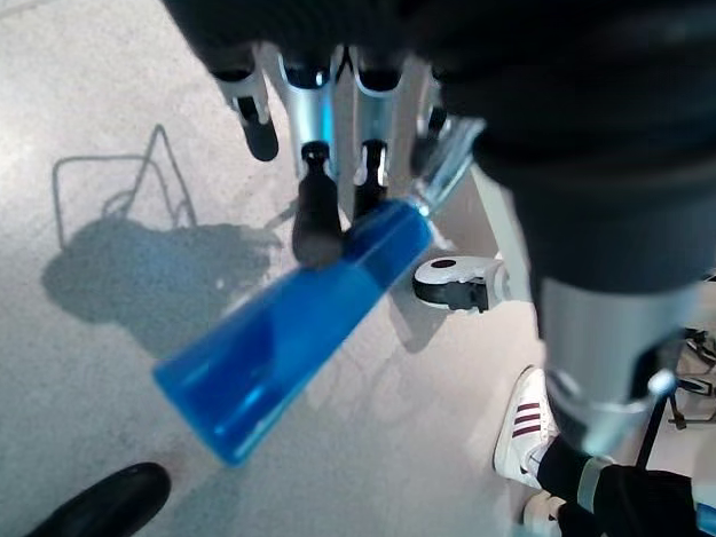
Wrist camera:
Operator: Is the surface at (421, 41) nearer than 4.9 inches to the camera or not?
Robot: Yes
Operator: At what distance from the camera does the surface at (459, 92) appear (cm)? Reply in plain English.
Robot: The surface at (459, 92) lies at roughly 8.8 centimetres from the camera.
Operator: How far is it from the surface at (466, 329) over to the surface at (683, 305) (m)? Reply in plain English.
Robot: The vector from the surface at (466, 329) to the surface at (683, 305) has a length of 0.649 metres.
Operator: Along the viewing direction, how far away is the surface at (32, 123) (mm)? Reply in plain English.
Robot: In camera coordinates, the surface at (32, 123) has a depth of 354 millimetres.
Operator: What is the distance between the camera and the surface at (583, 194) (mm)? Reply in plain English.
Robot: The surface at (583, 194) lies at roughly 83 millimetres from the camera.
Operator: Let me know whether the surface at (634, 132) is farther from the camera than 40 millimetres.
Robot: Yes
